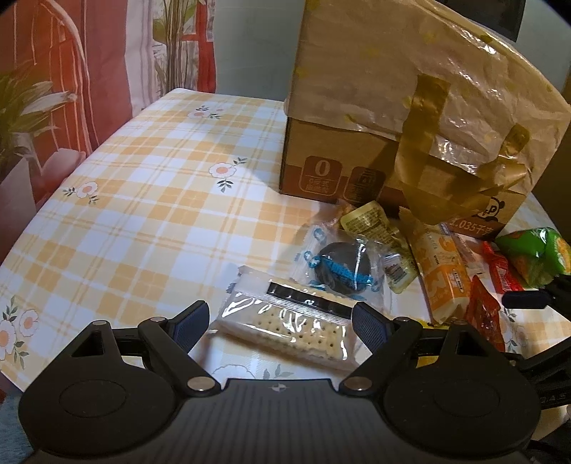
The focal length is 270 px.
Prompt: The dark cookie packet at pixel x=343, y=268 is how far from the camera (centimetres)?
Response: 18.5 cm

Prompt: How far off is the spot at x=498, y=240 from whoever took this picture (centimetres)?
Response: 24.3 cm

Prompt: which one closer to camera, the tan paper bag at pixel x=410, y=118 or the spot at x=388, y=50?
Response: the spot at x=388, y=50

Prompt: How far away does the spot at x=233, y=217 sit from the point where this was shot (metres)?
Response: 0.244 m

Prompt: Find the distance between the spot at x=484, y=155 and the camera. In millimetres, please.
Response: 185 mm

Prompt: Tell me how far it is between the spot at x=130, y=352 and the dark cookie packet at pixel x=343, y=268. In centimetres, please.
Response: 14.6 cm

